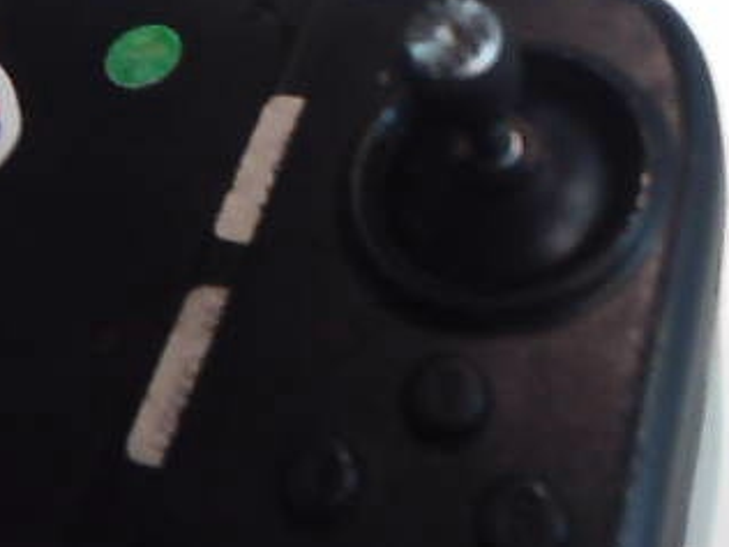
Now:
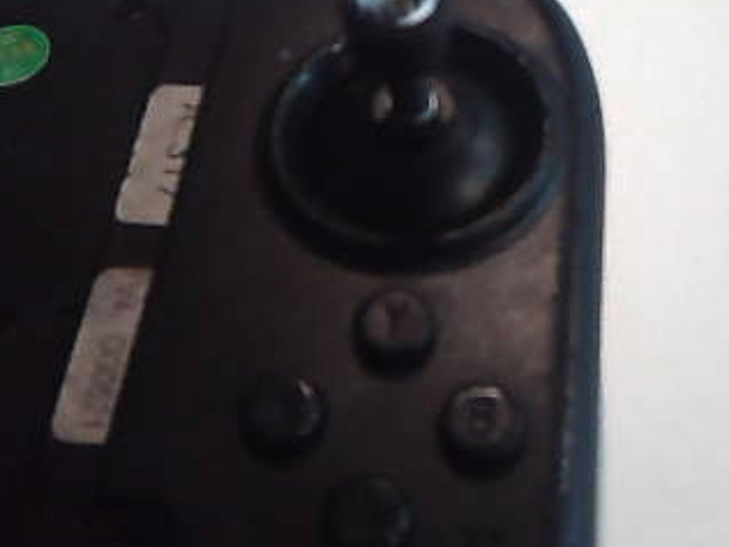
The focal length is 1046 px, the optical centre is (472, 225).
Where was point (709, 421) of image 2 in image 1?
out of view
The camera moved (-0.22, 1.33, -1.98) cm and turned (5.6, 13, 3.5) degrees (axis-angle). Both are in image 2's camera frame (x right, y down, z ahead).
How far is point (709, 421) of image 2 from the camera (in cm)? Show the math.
Match in image 1: out of view, so can't triangulate
Estimated depth ≈ 14.2 cm
